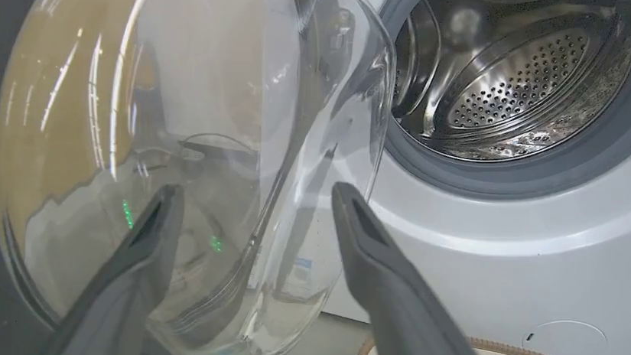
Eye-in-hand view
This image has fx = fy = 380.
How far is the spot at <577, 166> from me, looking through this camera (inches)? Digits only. 19.4
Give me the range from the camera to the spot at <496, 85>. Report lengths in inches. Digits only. 32.3
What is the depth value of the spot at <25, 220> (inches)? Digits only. 5.6
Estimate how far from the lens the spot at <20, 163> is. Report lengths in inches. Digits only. 5.4
